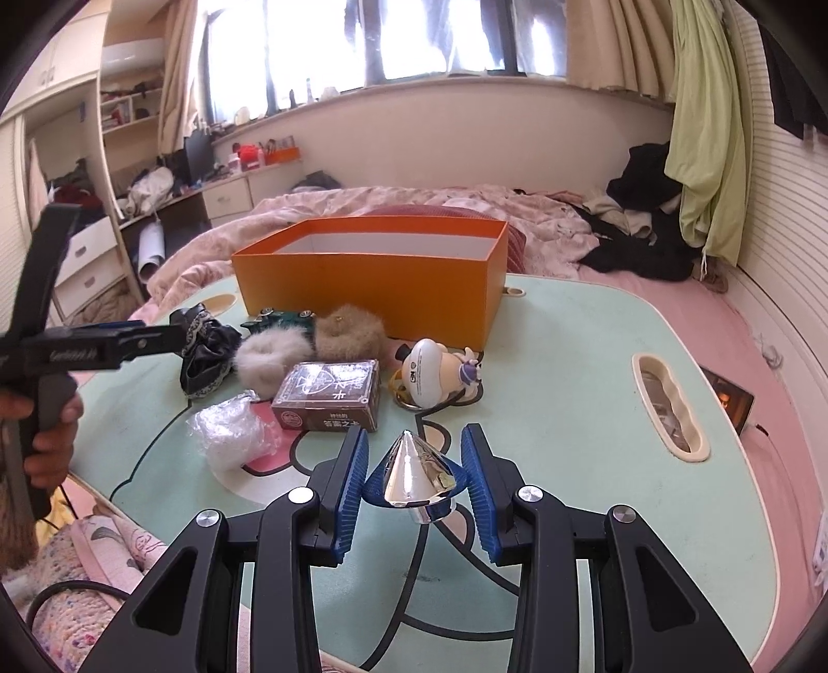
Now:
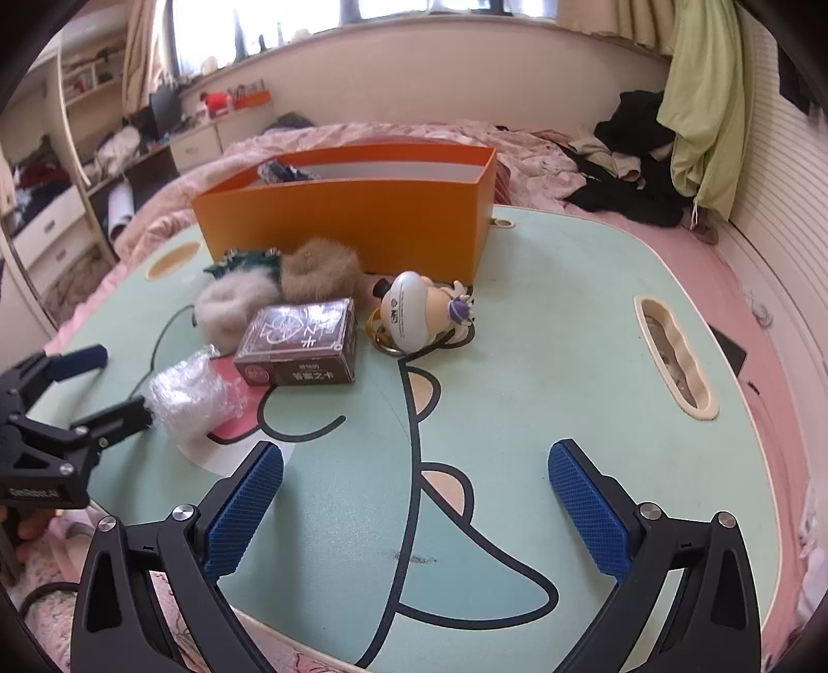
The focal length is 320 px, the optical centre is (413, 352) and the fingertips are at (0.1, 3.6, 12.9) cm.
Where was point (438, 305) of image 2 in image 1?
[451, 368]
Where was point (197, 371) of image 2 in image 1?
[239, 411]
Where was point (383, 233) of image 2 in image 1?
[405, 303]
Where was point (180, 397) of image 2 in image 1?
[223, 431]
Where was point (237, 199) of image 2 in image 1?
[273, 261]
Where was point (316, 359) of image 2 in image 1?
[345, 410]
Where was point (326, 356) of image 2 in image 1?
[354, 407]
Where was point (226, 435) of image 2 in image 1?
[260, 468]
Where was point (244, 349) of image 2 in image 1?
[281, 397]
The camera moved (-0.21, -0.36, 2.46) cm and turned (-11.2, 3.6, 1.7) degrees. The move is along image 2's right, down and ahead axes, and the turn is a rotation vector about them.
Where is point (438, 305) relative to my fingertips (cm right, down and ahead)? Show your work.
Same point in image 1: (451, 368)
Lens distortion: small
Corrected for the turn = (451, 368) rotated by (11.2, -3.6, -1.7) degrees = (430, 304)
Shift in x = 430 - 438 = -8 px, too small to triangulate
Depth by eye ≈ 13.9 cm
Right of the camera = (x - centre x) × depth / focal length = (438 - 413) × 13.9 / 320 = 1.1 cm
Down from the camera = (y - centre y) × depth / focal length = (305 - 352) × 13.9 / 320 = -2.0 cm
Offset = (right, down, depth) - fingertips = (1.1, -2.0, 13.9) - (0.1, 3.6, 12.9) = (1.0, -5.6, 1.0) cm
Between the fingers? no
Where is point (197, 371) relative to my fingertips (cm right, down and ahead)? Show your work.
Same point in image 1: (239, 411)
Lens distortion: too large to triangulate
Depth by eye ≈ 11.8 cm
Right of the camera ≈ -9.6 cm
Down from the camera ≈ 0.9 cm
Offset = (right, down, depth) - fingertips = (-9.6, 0.9, 11.8) - (0.1, 3.6, 12.9) = (-9.7, -2.7, -1.1) cm
Between the fingers? no
